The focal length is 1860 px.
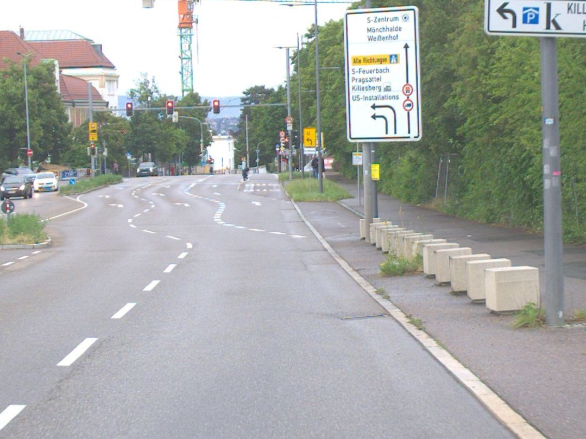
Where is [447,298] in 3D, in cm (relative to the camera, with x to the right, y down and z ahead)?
(200, 101, 2404)

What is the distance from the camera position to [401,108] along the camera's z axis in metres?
44.1

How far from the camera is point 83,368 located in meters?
15.9

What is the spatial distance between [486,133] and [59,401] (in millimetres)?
36708

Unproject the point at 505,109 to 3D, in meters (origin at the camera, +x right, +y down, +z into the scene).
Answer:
(5.20, -2.67, 45.60)

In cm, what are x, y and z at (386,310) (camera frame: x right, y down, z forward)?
(116, 112, 2302)

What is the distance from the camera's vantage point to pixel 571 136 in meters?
35.2

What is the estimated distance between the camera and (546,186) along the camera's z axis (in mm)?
44496

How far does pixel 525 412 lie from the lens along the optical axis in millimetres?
12591

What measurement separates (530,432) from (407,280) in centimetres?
1677

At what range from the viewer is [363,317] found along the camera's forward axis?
74.0ft

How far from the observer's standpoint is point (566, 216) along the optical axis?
42.8 meters

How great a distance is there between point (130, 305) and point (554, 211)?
854 inches

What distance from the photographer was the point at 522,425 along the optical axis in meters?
12.1

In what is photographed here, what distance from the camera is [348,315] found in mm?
22934
